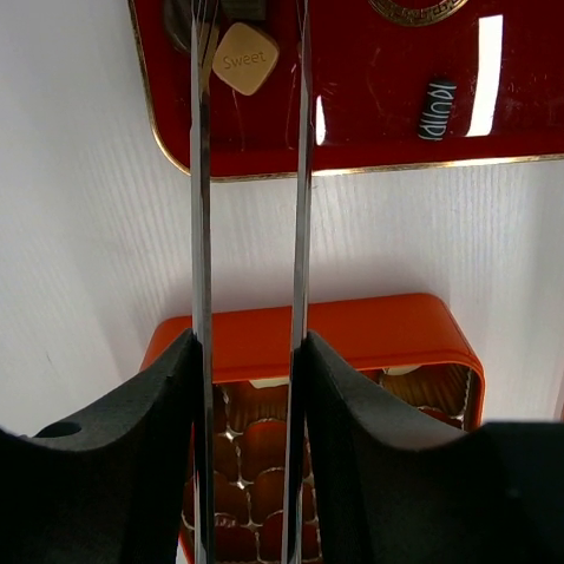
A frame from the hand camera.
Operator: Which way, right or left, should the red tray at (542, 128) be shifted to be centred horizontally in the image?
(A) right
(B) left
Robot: B
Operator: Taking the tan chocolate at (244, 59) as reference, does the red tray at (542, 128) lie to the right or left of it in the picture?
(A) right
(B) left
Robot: A
